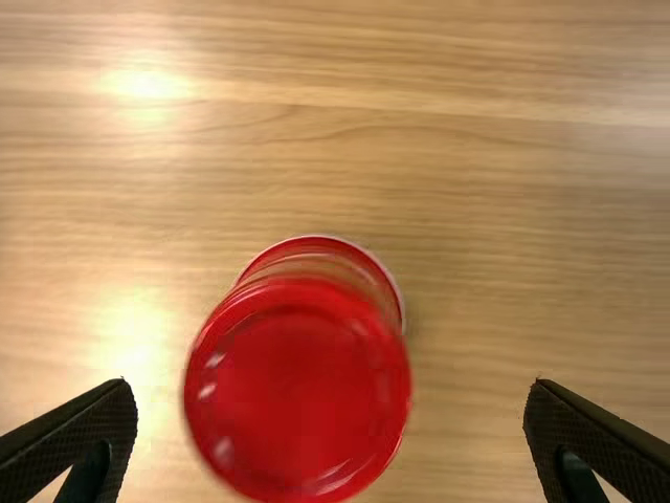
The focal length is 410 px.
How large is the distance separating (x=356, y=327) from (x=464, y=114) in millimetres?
161

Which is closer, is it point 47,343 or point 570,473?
point 570,473

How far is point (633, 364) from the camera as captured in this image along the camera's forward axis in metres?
0.217

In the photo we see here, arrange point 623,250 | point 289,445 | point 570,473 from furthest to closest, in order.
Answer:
point 623,250, point 289,445, point 570,473

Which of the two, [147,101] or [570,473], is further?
[147,101]

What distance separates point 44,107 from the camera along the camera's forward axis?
22.0 centimetres

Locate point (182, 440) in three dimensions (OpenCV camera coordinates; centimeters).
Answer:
(-7.9, 10.2, 21.9)

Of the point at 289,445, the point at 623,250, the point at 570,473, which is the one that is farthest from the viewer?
the point at 623,250

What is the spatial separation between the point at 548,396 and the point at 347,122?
171mm

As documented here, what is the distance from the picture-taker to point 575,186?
8.54 inches

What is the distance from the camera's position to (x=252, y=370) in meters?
0.105

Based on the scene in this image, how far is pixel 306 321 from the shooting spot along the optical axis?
10.5 centimetres

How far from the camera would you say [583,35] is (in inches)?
8.54

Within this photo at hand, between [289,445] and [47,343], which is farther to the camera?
[47,343]

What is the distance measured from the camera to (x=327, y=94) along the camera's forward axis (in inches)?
8.60

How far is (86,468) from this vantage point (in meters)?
0.082

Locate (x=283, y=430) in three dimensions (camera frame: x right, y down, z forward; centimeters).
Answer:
(-1.2, 4.6, 10.5)

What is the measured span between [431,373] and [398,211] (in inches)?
3.50

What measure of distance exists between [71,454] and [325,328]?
5.8 cm

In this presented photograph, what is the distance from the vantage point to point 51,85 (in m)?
0.220

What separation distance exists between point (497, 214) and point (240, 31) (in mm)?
171

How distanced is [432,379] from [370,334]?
0.130m

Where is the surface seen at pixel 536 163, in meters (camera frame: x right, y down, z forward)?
(0.112, -0.048, 0.217)
